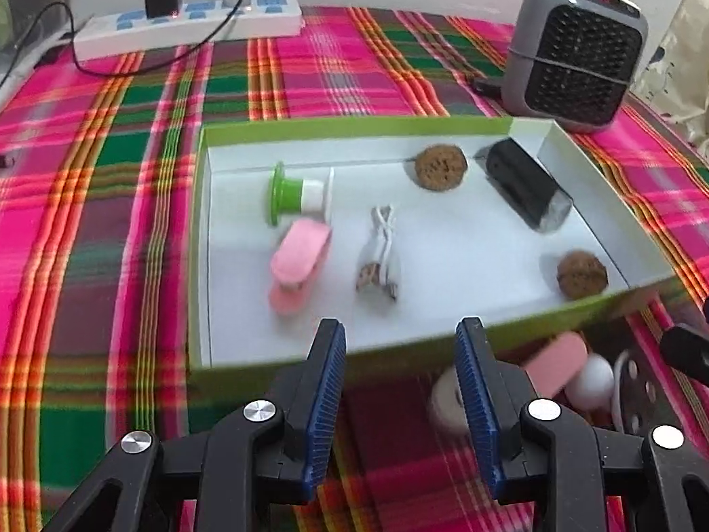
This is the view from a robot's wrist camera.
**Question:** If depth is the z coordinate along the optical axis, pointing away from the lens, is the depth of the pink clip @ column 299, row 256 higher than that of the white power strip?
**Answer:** No.

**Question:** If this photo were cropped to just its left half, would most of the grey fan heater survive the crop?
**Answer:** No.

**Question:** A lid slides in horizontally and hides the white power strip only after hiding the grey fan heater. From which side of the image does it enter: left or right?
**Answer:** Right.

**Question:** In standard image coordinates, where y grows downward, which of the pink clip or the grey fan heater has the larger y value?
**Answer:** The pink clip.

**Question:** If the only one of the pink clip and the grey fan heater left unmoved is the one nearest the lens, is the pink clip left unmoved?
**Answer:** Yes.

